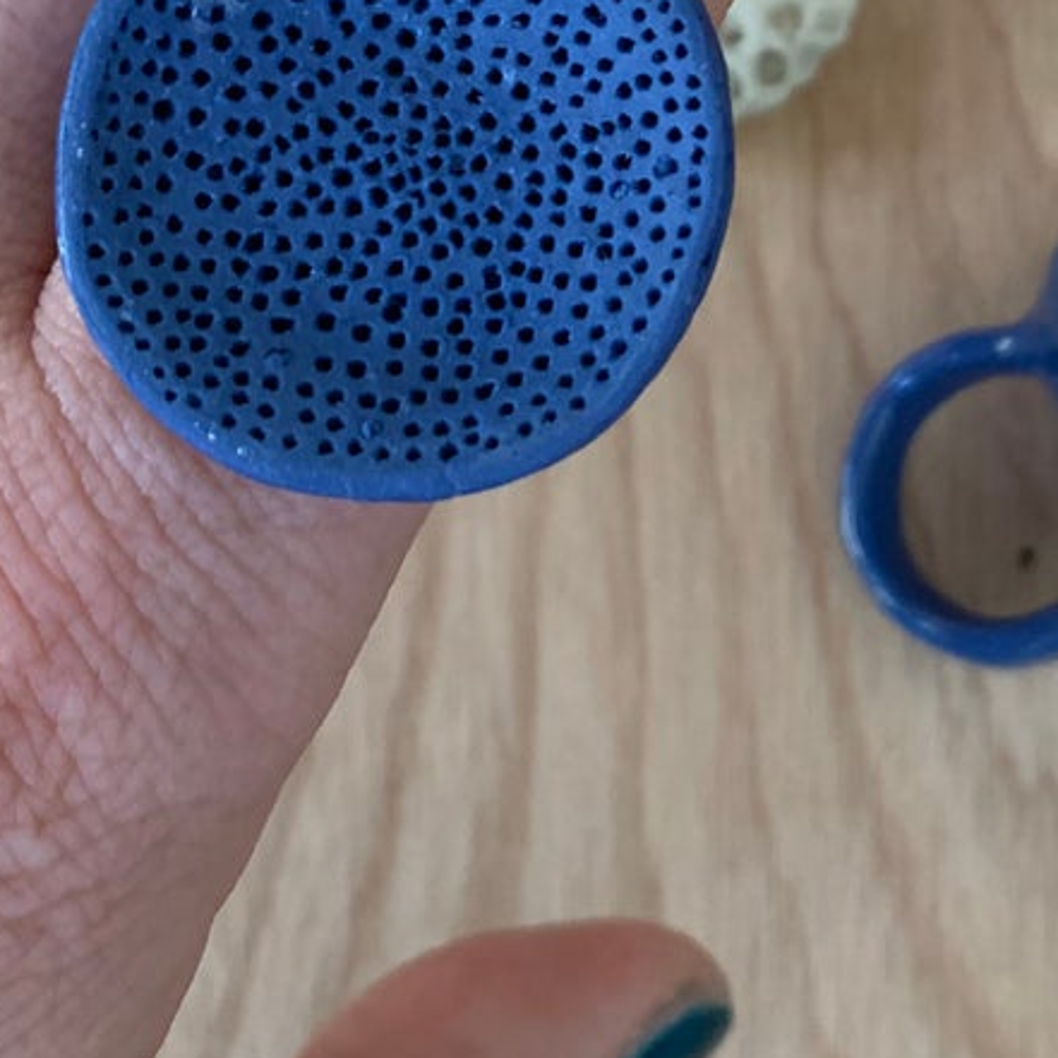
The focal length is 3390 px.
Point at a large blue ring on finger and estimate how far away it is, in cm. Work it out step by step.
Position in the image: (394, 169)
Edge pixels: (73, 289), (720, 53)
Size in the image = sqrt((720 - 73)**2 + (289 - 53)**2) = 689 px
Actual size ~ 4.0 cm
Depth = focal length * actual size / size in the image = 3390 * 4.0 / 689 = 19.7 cm
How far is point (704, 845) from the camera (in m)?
0.26
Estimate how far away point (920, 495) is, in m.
0.28
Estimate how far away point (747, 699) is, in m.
0.27
